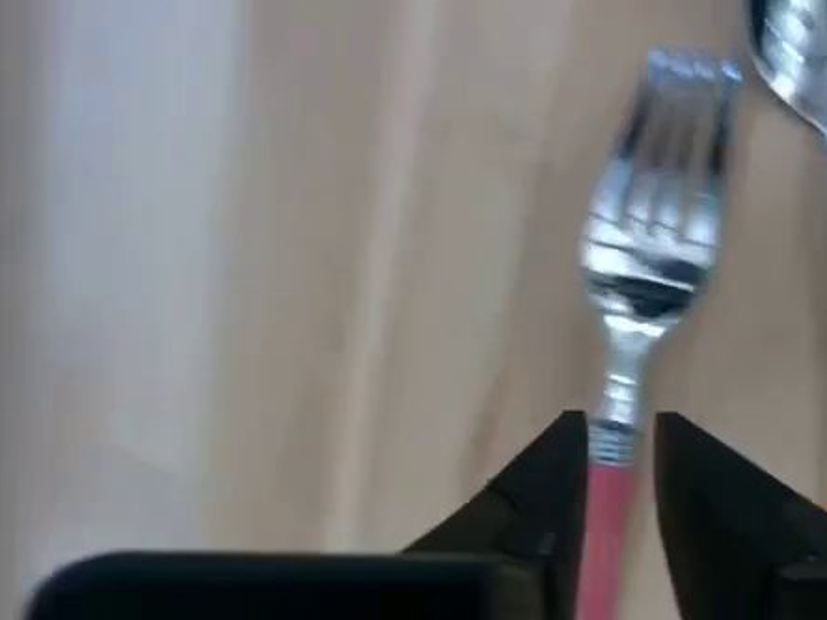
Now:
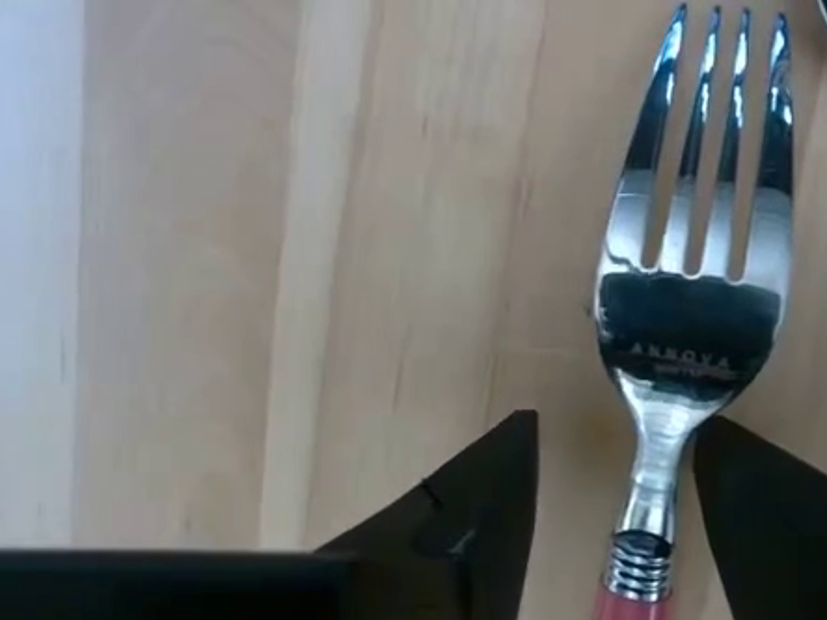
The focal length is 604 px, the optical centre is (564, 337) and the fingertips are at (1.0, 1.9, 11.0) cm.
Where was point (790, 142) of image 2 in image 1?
[724, 142]
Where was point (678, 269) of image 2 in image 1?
[642, 229]
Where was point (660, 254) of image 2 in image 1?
[628, 221]
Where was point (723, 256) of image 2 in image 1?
[676, 227]
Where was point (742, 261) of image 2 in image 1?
[689, 232]
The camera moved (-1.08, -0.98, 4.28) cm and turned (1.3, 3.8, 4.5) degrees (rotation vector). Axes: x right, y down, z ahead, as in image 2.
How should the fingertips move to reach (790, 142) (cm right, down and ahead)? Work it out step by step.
Same point in image 1: (724, 142)
Lens distortion: small
Without the rotation = (724, 142) rotated by (-1.3, -3.8, -4.5) degrees = (666, 150)
Parallax in x = 666 - 790 = -124 px
Pixels from centre = 666 - 564 = 102 px
Depth = (focal length · move right - pixels from centre · move ahead) / parallax = (604 · (-1.08) - 102 · 4.28) / (-124) = (-652.32 - 436.56) / (-124) = -1088.88 / (-124) = 8.8 cm
Right of the camera = (x - centre x) · depth / focal length = (790 - 564) · 8.8 / 604 = 3.3 cm
Down from the camera = (y - centre y) · depth / focal length = (142 - 337) · 8.8 / 604 = -2.8 cm
Offset = (right, down, depth) - fingertips = (3.3, -2.8, 8.8) - (1.0, 1.9, 11.0) = (2.3, -4.7, -2.2) cm
Between the fingers? no
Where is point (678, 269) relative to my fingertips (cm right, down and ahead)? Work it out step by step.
Same point in image 1: (642, 229)
Lens distortion: small
Without the rotation = (642, 229) rotated by (-1.3, -3.8, -4.5) degrees = (593, 240)
Parallax in x = 593 - 678 = -85 px
Pixels from centre = 593 - 564 = 29 px
Depth = (focal length · move right - pixels from centre · move ahead) / parallax = (604 · (-1.08) - 29 · 4.28) / (-85) = (-652.32 - 124.12) / (-85) = -776.44 / (-85) = 9.1 cm
Right of the camera = (x - centre x) · depth / focal length = (678 - 564) · 9.1 / 604 = 1.7 cm
Down from the camera = (y - centre y) · depth / focal length = (269 - 337) · 9.1 / 604 = -1.0 cm
Offset = (right, down, depth) - fingertips = (1.7, -1.0, 9.1) - (1.0, 1.9, 11.0) = (0.7, -2.9, -1.9) cm
Between the fingers? no
